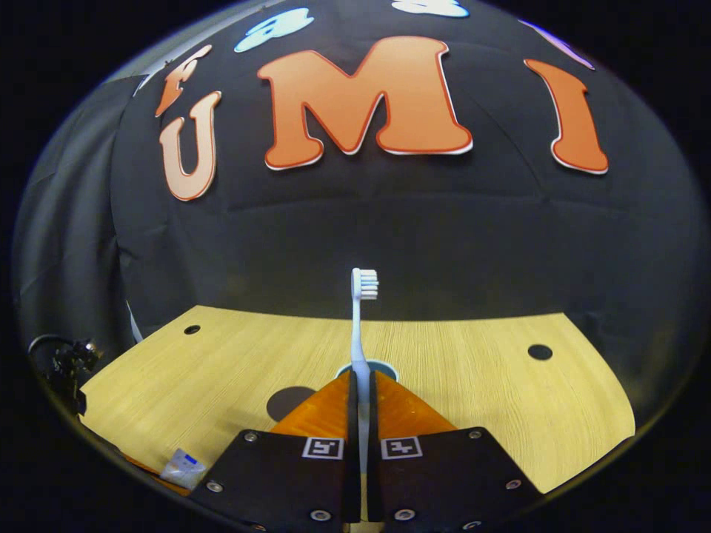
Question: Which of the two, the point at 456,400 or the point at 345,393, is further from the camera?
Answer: the point at 456,400

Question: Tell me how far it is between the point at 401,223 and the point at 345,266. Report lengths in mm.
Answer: ~146mm

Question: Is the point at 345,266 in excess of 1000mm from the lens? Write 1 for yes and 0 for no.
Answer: 0

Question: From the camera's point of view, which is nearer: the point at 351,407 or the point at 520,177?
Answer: the point at 351,407

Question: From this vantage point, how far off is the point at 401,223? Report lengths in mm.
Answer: ~391mm

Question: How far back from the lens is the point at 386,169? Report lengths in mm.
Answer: ~347mm

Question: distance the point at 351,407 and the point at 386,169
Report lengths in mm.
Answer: ~361mm

